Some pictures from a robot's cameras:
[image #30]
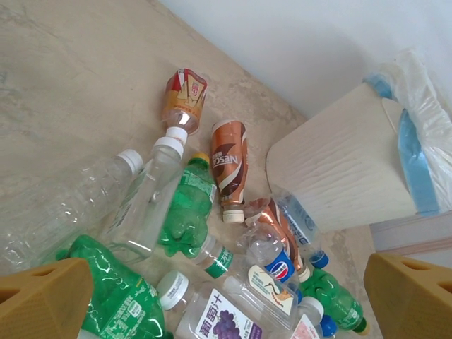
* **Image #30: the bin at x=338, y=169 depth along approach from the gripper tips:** 32.9 centimetres
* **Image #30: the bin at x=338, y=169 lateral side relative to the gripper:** Right
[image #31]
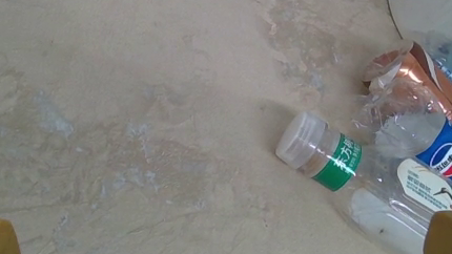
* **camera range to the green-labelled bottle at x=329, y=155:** 28.3 centimetres
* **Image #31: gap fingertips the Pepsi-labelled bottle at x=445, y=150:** 27.1 centimetres
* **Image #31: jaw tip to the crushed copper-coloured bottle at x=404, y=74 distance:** 29.1 centimetres
